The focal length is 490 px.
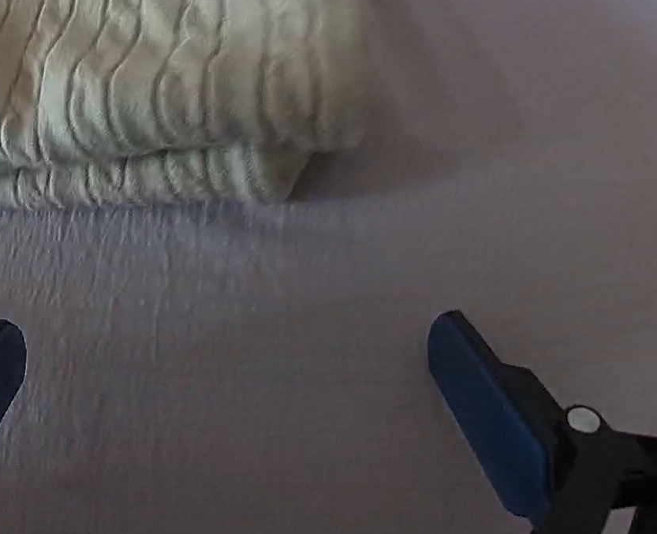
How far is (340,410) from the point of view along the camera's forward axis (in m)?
0.113

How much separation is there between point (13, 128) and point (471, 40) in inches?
6.44

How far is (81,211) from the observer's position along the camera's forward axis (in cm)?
13.5

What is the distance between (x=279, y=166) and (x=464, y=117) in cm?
6.8

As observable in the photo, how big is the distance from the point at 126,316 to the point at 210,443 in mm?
41

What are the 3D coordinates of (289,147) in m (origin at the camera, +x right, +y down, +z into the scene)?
(-0.009, -0.030, 0.121)

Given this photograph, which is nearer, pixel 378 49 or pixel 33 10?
pixel 33 10

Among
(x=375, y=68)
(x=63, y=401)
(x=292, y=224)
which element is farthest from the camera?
(x=375, y=68)

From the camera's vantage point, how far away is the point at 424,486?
0.344 feet

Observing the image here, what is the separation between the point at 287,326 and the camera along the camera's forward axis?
12.2 centimetres

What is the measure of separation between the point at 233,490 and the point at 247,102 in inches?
3.57

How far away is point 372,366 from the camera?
11.8cm

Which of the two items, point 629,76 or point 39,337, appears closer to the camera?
point 39,337

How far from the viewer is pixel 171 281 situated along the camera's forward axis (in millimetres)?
126

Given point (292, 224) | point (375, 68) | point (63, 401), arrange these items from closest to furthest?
1. point (63, 401)
2. point (292, 224)
3. point (375, 68)

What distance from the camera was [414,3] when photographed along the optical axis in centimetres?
18.0

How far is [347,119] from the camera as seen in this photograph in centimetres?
11.1

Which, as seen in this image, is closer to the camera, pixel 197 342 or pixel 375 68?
pixel 197 342

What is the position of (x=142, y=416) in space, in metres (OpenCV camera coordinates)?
(-0.043, 0.038, 0.110)

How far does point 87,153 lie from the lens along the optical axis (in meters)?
0.118

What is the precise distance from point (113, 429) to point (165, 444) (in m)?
0.014

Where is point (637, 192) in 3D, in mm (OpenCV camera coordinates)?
(106, -19, 140)
